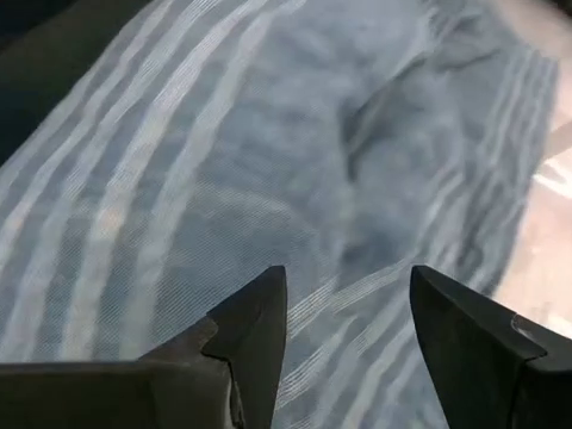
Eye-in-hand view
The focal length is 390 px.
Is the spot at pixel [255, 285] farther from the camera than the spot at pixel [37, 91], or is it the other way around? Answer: spot at pixel [37, 91]
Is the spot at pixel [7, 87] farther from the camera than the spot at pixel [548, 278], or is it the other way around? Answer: spot at pixel [548, 278]
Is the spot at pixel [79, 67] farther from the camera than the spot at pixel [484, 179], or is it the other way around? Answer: spot at pixel [484, 179]
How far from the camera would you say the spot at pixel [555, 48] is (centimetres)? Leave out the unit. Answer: 54.3
